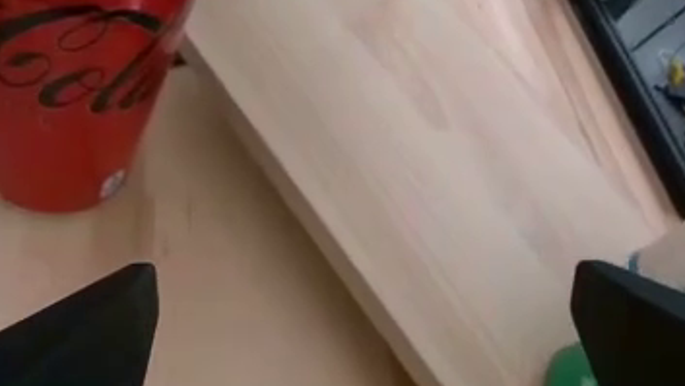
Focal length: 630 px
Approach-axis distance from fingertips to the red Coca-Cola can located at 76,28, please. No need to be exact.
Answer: Approximately 0.08 meters.
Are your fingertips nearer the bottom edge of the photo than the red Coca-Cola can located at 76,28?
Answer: Yes.
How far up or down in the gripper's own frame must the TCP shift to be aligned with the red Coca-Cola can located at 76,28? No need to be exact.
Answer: 0.03 meters up.
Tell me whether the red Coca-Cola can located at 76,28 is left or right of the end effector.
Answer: Left.
